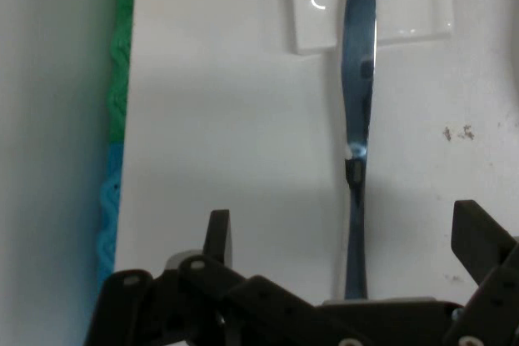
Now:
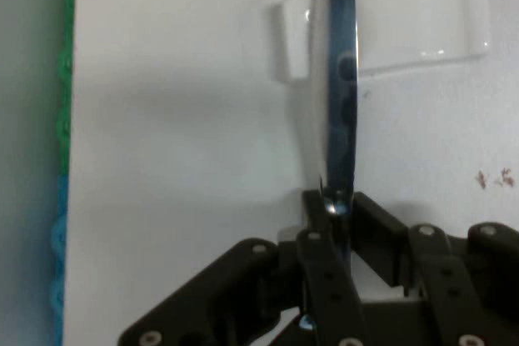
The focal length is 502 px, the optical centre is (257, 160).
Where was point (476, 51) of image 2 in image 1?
[441, 30]
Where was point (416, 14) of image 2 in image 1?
[395, 1]
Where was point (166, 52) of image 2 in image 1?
[204, 30]
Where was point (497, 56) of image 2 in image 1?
[463, 35]
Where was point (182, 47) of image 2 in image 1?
[217, 26]
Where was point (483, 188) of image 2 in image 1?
[449, 140]
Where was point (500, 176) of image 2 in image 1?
[462, 131]
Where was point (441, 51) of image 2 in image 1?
[412, 30]
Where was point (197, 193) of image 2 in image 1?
[225, 141]
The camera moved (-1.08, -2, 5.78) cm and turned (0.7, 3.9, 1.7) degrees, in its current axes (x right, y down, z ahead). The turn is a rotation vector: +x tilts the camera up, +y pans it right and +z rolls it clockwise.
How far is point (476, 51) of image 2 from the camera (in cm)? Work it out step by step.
In image 1: (441, 30)
Lens distortion: small
With the camera's turn undone = (441, 30) rotated by (-0.7, -3.9, -1.7) degrees = (399, 35)
Disparity in x = 399 - 476 = -77 px
Pixels from centre = 399 - 257 = 142 px
Depth = (focal length * move right - pixels from centre * move ahead) / disparity = (502 * (-1.08) - 142 * 5.78) / (-77) = (-542.16 - 820.76) / (-77) = -1362.92 / (-77) = 17.7 cm
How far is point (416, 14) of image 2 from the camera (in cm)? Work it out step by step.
In image 1: (395, 1)
Lens distortion: small
With the camera's turn undone = (395, 1) rotated by (-0.7, -3.9, -1.7) degrees = (354, 7)
Disparity in x = 354 - 416 = -62 px
Pixels from centre = 354 - 257 = 97 px
Depth = (focal length * move right - pixels from centre * move ahead) / disparity = (502 * (-1.08) - 97 * 5.78) / (-62) = (-542.16 - 560.66) / (-62) = -1102.82 / (-62) = 17.8 cm
